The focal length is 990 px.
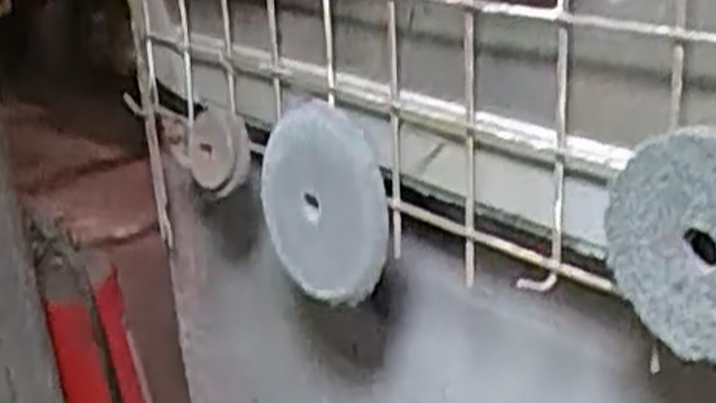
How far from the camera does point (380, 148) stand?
20.89 inches

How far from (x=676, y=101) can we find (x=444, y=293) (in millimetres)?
223

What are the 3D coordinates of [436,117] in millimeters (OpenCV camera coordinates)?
(39, -42, 493)

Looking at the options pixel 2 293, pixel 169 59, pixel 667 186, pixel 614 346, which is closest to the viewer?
pixel 667 186

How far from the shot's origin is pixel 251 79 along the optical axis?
0.651m

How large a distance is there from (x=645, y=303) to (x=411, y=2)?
0.200m

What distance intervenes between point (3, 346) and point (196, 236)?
71.2cm

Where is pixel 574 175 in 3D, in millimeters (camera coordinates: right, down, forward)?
(94, -11, 429)

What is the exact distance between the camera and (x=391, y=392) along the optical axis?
660 millimetres

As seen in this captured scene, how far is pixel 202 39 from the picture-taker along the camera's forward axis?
0.693 m

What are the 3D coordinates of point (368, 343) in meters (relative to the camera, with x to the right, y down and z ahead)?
(0.007, 0.096, 0.666)

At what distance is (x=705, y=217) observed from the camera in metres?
0.358

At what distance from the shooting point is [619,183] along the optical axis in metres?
0.387

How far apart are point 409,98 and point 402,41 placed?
2.18 inches

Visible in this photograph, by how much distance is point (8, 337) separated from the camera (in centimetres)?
138.2

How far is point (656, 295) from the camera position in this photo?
1.264 feet

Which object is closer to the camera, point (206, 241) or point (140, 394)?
point (206, 241)

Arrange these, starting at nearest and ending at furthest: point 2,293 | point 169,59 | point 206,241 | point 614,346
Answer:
point 614,346
point 169,59
point 206,241
point 2,293

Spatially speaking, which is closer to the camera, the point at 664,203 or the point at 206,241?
the point at 664,203

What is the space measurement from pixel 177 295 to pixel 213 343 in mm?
57

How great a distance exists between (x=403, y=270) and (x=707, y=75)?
250 millimetres

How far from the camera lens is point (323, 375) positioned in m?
0.718

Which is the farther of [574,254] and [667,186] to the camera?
[574,254]
